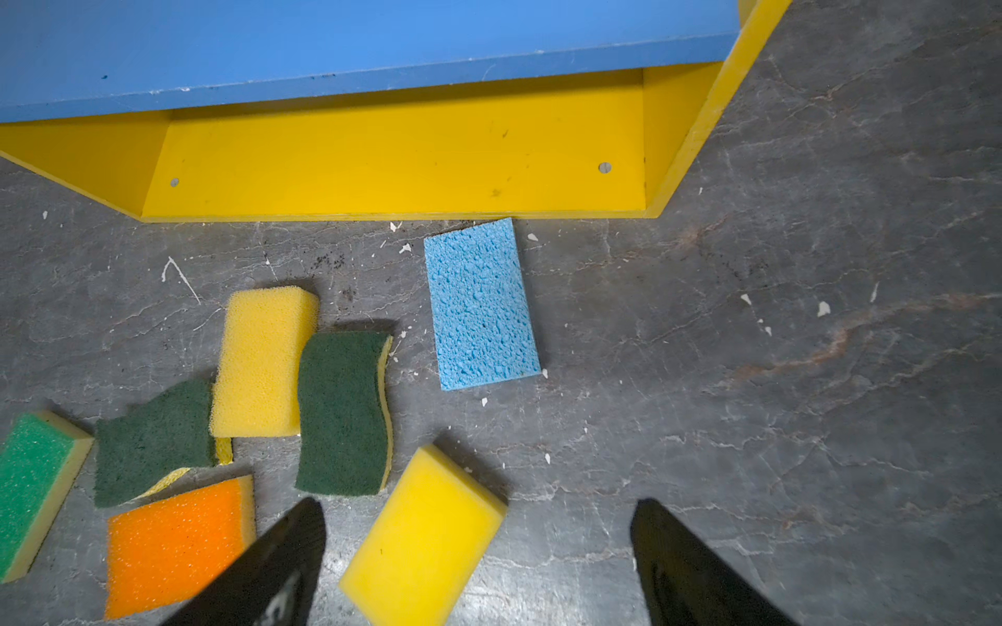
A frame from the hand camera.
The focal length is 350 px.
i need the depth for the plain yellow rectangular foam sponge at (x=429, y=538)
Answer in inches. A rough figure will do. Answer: It's roughly 9 in from the lens.
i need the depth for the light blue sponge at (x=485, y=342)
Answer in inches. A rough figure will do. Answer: It's roughly 11 in from the lens.
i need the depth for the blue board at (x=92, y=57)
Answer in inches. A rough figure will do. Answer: It's roughly 9 in from the lens.
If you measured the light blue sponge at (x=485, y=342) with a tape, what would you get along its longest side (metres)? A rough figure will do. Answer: 0.12 m or so.
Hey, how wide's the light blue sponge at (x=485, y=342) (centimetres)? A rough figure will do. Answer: About 7 cm, judging by the image.
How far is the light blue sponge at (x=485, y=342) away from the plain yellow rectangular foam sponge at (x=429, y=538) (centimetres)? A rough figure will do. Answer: I get 13 cm.
